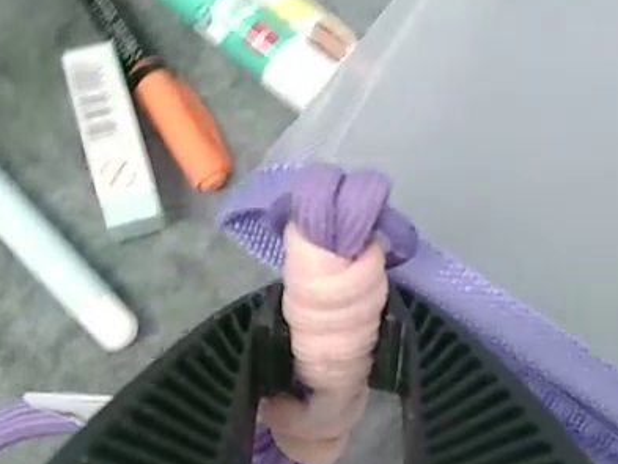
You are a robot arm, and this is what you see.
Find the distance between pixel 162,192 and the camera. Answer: 23.4 centimetres
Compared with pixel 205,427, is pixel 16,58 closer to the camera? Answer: nope
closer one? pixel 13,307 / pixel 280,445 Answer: pixel 280,445
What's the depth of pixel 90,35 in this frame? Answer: 24.9 centimetres
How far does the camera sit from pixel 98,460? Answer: 8.8 centimetres
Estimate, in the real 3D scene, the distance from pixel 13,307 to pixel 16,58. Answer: 8.4 centimetres
